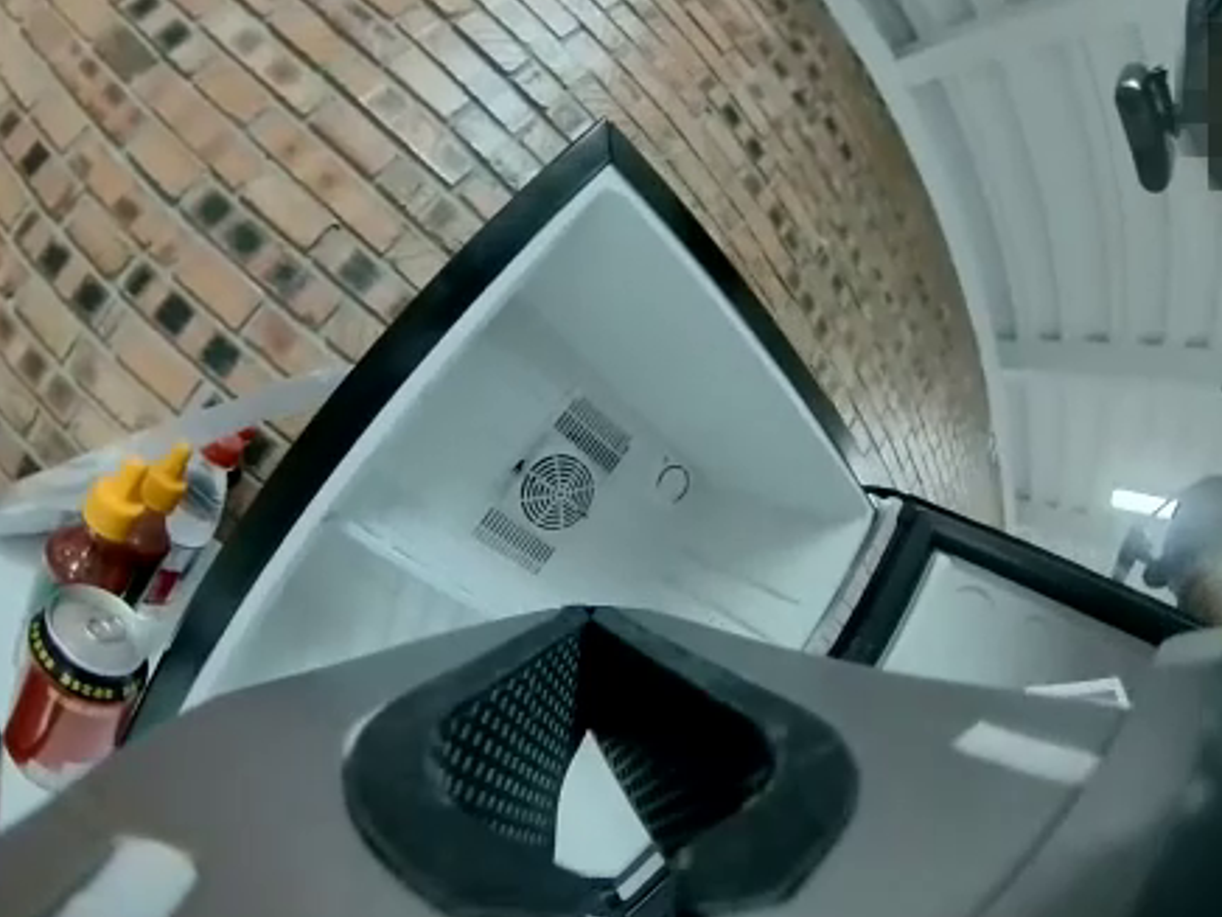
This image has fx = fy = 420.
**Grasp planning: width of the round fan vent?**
7.5 cm

